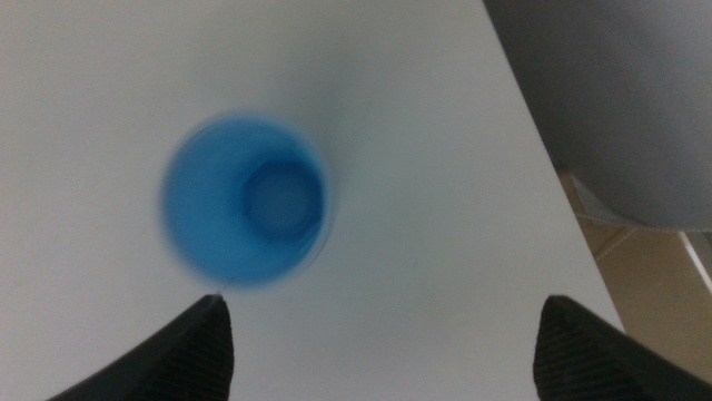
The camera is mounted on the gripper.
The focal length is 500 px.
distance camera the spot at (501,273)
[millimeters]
261 millimeters
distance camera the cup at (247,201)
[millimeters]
267 millimeters
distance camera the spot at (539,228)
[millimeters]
260 millimeters
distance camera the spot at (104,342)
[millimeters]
272 millimeters
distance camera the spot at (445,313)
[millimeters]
263 millimeters
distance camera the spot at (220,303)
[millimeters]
111 millimeters
